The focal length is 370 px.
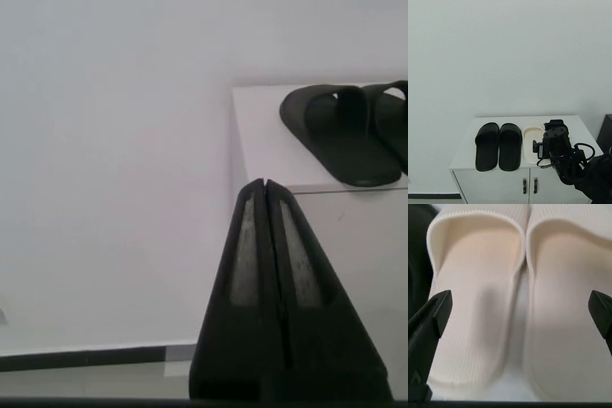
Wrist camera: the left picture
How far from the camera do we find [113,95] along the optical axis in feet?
1.399

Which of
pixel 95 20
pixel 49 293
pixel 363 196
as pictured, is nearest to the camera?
pixel 363 196

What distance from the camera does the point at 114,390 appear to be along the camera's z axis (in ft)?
2.256

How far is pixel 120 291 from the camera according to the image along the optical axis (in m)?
0.605

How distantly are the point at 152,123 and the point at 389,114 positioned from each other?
261mm

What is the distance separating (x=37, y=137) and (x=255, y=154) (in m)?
0.294

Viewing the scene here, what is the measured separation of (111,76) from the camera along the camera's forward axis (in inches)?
16.32

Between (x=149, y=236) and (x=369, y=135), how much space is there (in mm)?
344

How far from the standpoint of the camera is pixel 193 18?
0.383 metres

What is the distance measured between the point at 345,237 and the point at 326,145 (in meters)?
0.072

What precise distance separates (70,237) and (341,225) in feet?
1.300

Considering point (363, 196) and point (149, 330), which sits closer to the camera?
point (363, 196)

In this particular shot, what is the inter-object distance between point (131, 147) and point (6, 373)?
21.44 inches

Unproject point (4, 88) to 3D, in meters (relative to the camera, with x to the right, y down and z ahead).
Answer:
(-0.218, -0.126, 0.421)

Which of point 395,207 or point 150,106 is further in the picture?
point 150,106

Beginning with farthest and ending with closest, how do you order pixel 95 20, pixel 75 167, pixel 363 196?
1. pixel 75 167
2. pixel 95 20
3. pixel 363 196

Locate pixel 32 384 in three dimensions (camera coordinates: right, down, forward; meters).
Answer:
(-0.316, 0.335, 0.702)

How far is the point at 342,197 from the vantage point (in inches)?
10.03

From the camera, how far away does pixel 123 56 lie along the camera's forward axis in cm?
40.3

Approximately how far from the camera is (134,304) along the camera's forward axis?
0.624 meters

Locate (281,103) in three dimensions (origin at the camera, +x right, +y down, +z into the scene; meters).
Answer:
(0.073, -0.094, 0.340)

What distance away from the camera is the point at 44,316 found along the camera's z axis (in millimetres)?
636

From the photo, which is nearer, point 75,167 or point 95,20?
point 95,20
